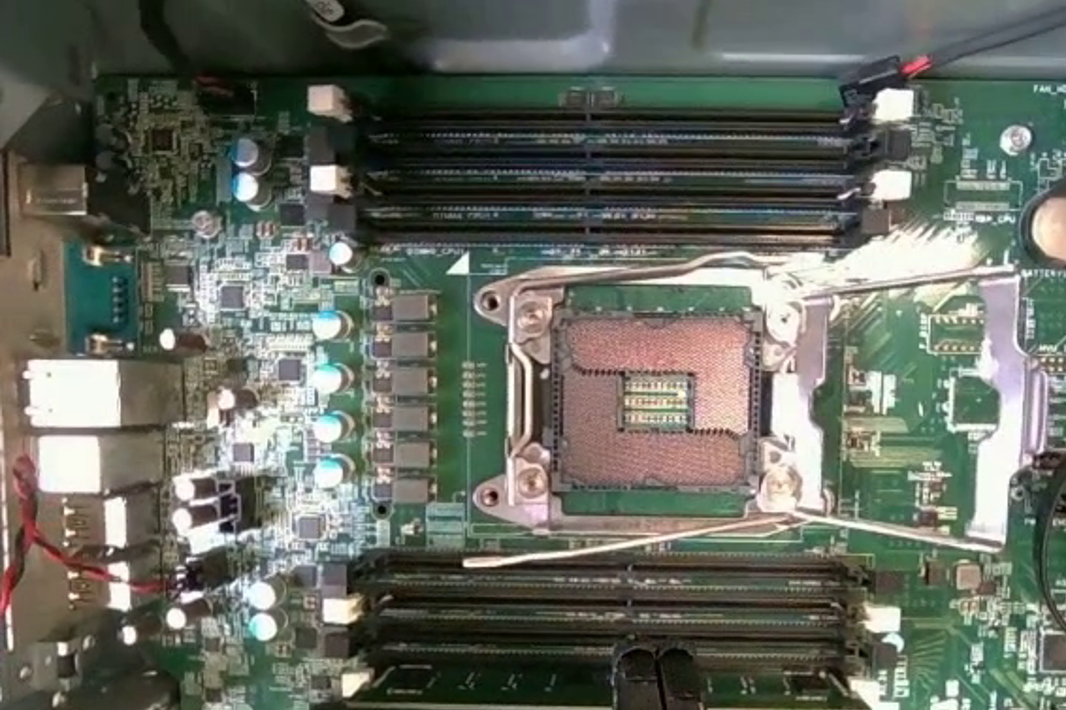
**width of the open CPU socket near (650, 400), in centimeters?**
around 8.4 cm

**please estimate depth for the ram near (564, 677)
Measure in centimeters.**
around 21.2 cm

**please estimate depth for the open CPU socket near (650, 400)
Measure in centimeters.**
around 21.1 cm

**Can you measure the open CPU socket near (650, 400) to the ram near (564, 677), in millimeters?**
around 83 mm

